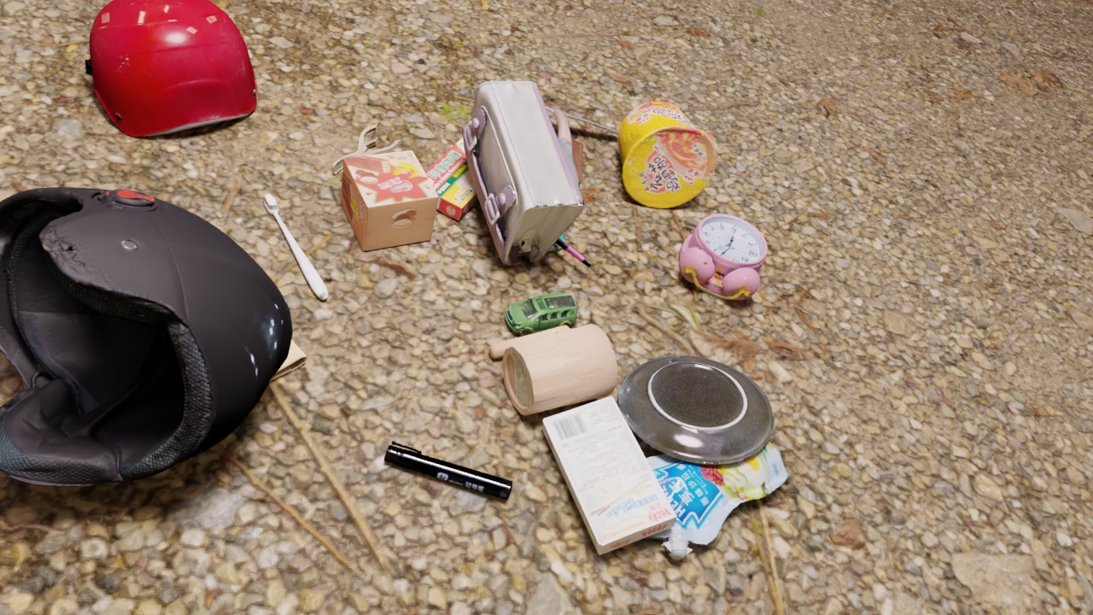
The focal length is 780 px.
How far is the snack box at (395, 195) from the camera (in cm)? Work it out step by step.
Endpoints: (389, 152), (389, 247)
Actual span ≈ 12.1 cm
Span in the image = 247 - 152 = 95 px
Depth = focal length · actual span / span in the image = 780 · 12.1 / 95 = 99.3 cm
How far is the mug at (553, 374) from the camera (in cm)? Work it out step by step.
Endpoints: (503, 382), (615, 353)
Actual span ≈ 13.1 cm
Span in the image = √((615 - 503)² + (382 - 353)²) = 116 px
Depth = focal length · actual span / span in the image = 780 · 13.1 / 116 = 88.1 cm
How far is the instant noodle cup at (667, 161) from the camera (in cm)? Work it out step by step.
Endpoints: (666, 101), (666, 208)
Actual span ≈ 15.9 cm
Span in the image = 208 - 101 = 107 px
Depth = focal length · actual span / span in the image = 780 · 15.9 / 107 = 115.9 cm
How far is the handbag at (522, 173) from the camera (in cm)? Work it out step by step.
Endpoints: (500, 81), (536, 261)
Actual span ≈ 23.6 cm
Span in the image = √((536 - 500)² + (261 - 81)²) = 184 px
Depth = focal length · actual span / span in the image = 780 · 23.6 / 184 = 100.0 cm
